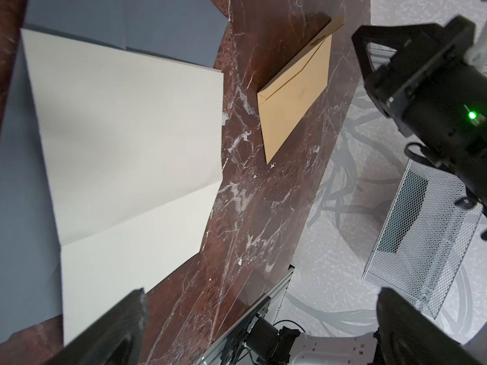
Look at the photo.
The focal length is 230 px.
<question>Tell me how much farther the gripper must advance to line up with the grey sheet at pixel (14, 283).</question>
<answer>About 2.1 cm along the axis.</answer>
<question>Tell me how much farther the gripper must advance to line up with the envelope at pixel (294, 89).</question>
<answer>About 28.6 cm along the axis.</answer>
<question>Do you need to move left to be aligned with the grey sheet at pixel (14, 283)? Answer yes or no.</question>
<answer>Yes</answer>
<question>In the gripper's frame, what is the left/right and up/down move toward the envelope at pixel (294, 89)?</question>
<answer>It's 4.8 cm right and 3.5 cm up.</answer>
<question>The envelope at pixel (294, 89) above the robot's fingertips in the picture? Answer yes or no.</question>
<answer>Yes.</answer>
